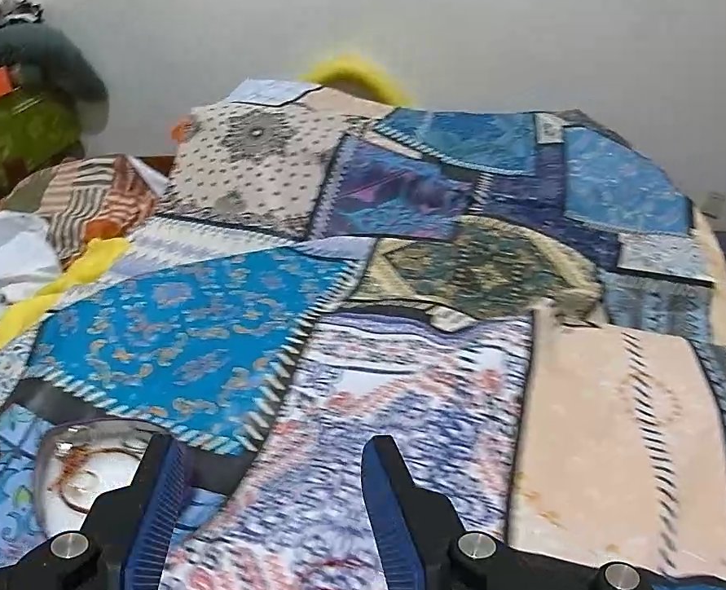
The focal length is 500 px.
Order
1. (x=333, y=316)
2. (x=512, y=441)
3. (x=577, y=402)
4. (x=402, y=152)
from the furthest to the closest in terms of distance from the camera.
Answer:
(x=402, y=152) > (x=333, y=316) > (x=577, y=402) > (x=512, y=441)

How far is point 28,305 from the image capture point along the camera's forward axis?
48.0 cm

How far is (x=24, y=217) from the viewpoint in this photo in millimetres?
882

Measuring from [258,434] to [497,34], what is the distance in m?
1.333

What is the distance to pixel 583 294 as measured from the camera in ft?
1.415

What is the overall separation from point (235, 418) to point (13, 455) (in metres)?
0.165

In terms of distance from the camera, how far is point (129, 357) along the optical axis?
0.355 metres

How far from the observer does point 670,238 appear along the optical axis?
58.0 centimetres

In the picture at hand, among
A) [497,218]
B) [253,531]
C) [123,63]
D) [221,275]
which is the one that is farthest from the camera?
[123,63]

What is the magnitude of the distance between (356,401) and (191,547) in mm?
144

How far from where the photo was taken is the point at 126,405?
325mm

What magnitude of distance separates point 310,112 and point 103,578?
0.711m

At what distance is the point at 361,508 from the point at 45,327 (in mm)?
312

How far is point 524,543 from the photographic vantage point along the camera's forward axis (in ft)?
0.717

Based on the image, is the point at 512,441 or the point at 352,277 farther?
the point at 352,277

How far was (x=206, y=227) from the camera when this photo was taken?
0.619 metres

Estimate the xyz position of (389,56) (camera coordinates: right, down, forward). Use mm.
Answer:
(100, -691, 1356)

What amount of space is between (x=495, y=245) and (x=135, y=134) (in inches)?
61.42

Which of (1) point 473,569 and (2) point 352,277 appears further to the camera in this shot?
(2) point 352,277

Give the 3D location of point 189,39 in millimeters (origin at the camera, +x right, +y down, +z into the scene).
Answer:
(-513, -827, 1391)

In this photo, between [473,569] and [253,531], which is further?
[253,531]

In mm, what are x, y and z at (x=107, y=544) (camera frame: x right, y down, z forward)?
(-42, 43, 70)

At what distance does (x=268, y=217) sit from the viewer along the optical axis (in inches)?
24.10
